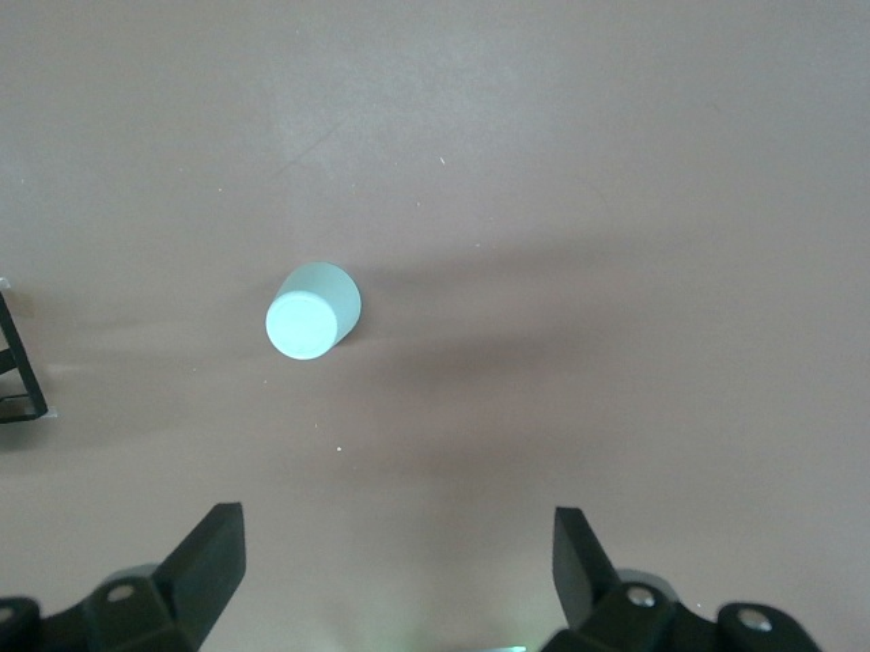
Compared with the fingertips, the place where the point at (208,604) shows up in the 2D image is lower.
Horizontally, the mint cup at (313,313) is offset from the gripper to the left.
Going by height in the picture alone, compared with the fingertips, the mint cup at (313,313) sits higher.
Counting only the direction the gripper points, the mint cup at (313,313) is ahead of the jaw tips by 9.9 inches.
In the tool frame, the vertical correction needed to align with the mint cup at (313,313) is 1.7 inches up.
